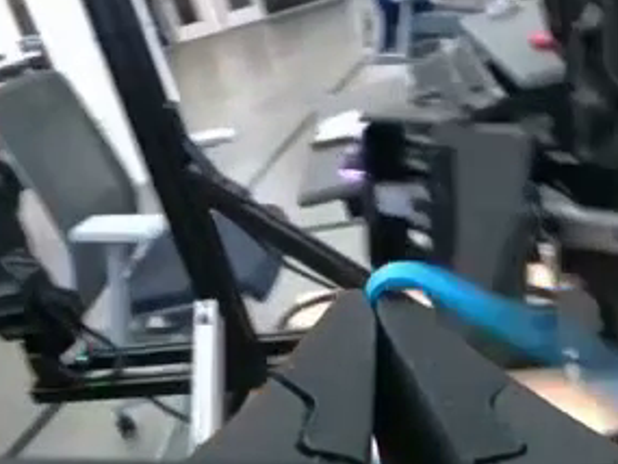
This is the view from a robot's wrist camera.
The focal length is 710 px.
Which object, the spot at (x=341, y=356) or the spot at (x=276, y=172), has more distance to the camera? the spot at (x=276, y=172)
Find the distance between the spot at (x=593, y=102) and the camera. 7.8 in
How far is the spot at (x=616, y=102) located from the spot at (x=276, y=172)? 138.6 in
